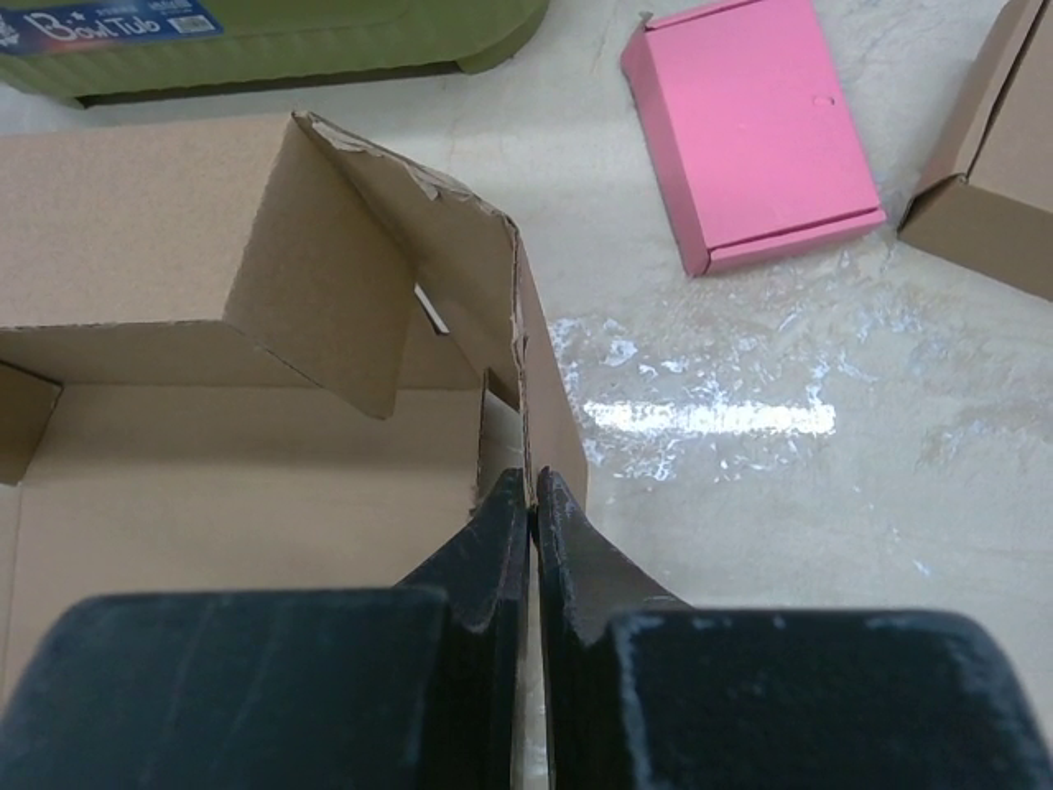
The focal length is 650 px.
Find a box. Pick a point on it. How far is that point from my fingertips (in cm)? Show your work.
Where the fingertips would meet: at (533, 483), depth ≈ 14.9 cm
Box: at (759, 160), depth ≈ 30.1 cm
Ahead = object depth - fingertip depth = 30.1 - 14.9 = 15.2 cm
Right of the fingertips ≈ 10.4 cm
Down from the fingertips ≈ -13.2 cm
Total distance = sqrt(ahead^2 + right^2 + down^2) = sqrt(15.2^2 + 10.4^2 + (-13.2)^2) = 22.7 cm
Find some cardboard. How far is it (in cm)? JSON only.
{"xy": [981, 206], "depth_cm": 26.1}
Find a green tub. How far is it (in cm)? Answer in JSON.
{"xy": [272, 40], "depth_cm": 31.0}
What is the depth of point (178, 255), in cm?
13.5
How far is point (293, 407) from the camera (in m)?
0.327
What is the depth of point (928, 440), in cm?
29.8
